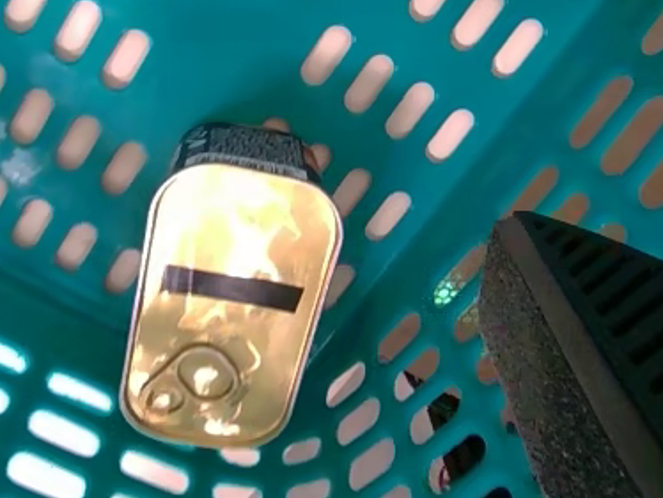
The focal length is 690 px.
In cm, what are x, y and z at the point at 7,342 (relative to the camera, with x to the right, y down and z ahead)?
(-11.4, 3.3, 24.1)

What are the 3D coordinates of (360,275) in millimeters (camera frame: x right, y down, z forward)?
(11, 10, 269)

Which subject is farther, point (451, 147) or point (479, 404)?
point (451, 147)

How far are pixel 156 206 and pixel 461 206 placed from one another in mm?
111

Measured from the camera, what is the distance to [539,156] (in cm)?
22.5

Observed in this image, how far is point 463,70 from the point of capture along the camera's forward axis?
234 millimetres

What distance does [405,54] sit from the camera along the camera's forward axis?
230mm

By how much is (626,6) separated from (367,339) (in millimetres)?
143

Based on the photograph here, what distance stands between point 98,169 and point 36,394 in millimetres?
80

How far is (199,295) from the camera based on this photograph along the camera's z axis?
209 millimetres

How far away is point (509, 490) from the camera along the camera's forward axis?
18.5 centimetres

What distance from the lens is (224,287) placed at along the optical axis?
209 mm

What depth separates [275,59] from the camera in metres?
0.226

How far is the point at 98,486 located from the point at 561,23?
21.5cm

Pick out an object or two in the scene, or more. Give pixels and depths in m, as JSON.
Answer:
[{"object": "gold tin", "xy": [231, 323], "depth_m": 0.216}]

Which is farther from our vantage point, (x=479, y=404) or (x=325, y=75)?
(x=325, y=75)

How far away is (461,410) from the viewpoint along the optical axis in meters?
0.210

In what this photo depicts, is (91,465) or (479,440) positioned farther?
(91,465)
